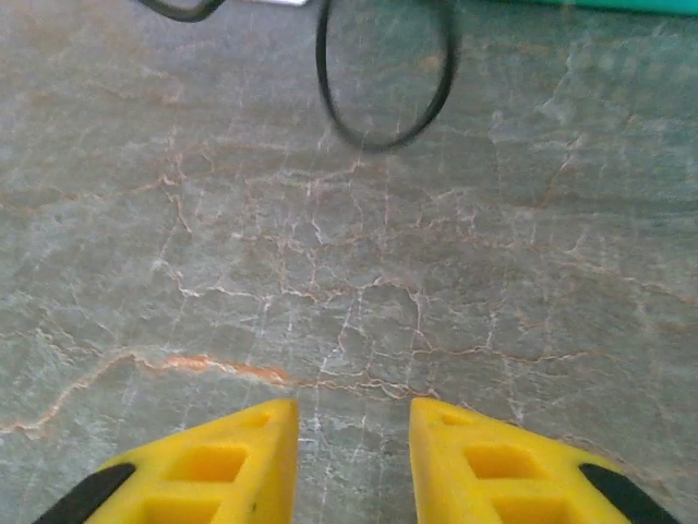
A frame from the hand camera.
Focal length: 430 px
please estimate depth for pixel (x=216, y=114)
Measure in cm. 23.7
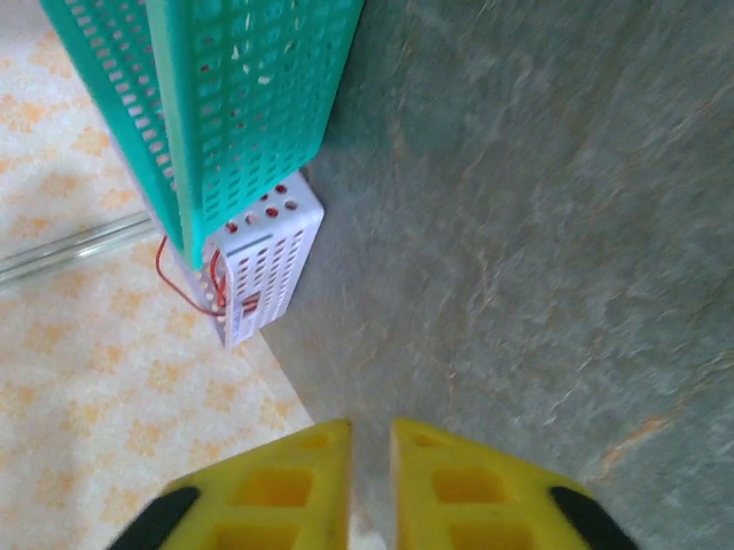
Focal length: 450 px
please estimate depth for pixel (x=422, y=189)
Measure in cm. 22.7
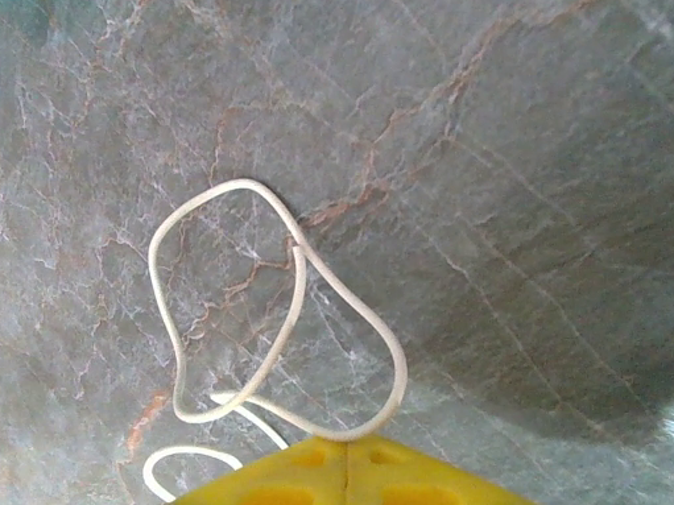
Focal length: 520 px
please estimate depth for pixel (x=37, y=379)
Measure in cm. 22.2
